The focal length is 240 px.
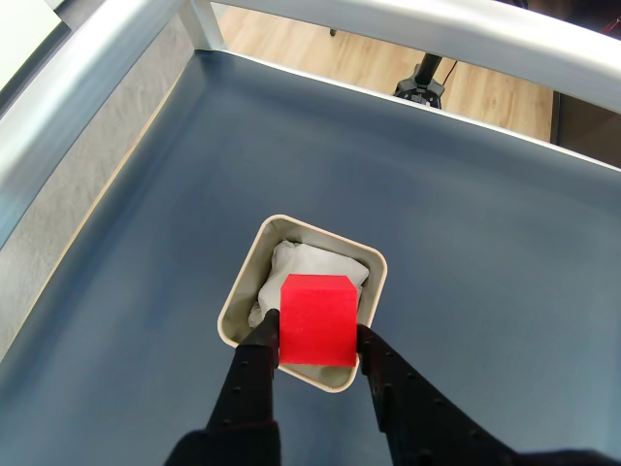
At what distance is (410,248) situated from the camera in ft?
0.801

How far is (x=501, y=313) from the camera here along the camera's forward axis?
22.7 centimetres

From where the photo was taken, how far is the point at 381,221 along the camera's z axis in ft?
0.826

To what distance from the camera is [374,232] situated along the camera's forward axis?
249mm

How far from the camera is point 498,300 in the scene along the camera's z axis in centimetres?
23.0

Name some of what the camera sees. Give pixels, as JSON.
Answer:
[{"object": "box", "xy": [237, 291]}, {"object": "red cube", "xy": [318, 318]}]

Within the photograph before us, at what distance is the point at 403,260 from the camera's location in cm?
24.1

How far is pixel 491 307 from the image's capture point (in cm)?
22.9
